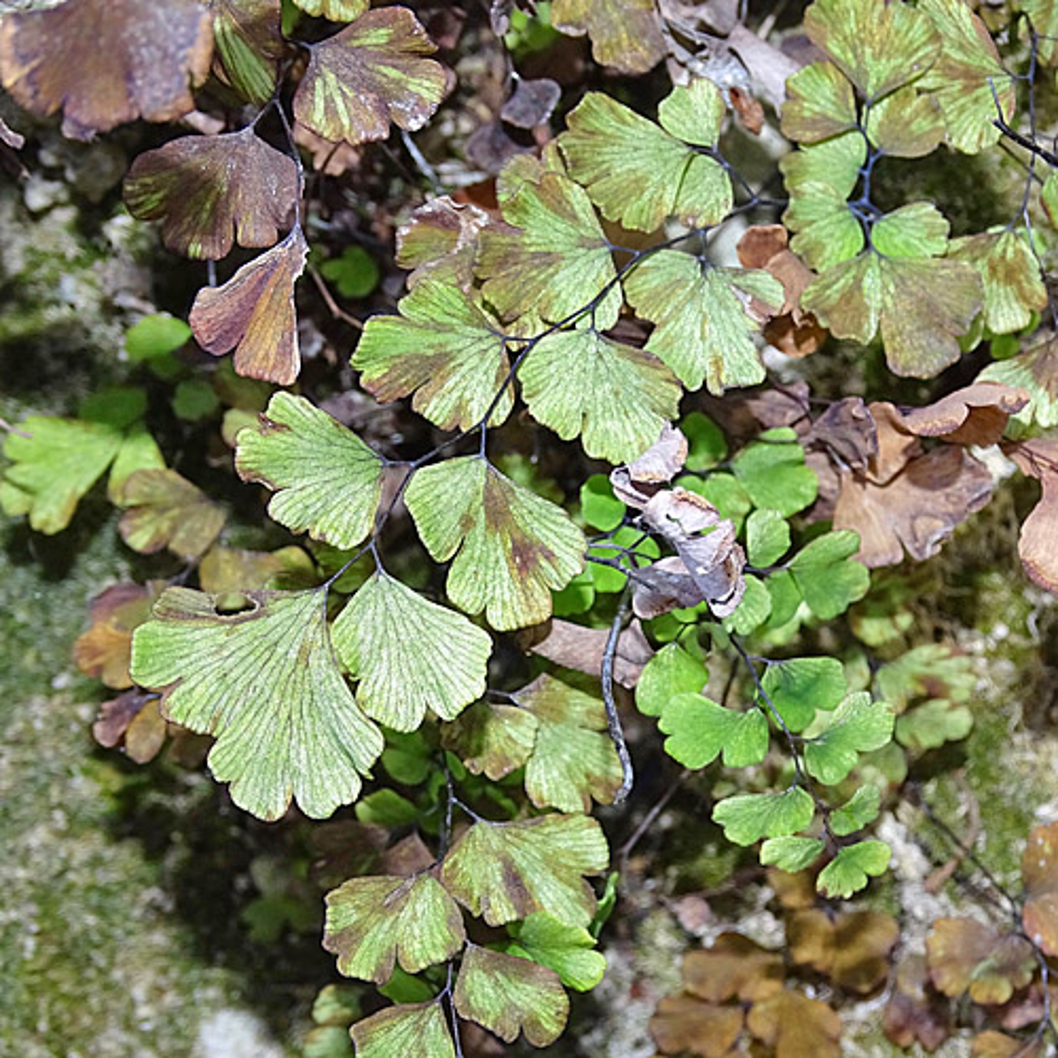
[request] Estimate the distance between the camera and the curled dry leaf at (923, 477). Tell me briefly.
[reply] Approximately 164 millimeters.
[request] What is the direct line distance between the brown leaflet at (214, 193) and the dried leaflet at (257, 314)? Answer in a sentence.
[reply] I get 11 millimeters.
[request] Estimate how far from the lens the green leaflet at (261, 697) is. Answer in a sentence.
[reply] The green leaflet at (261, 697) sits about 143 millimeters away.
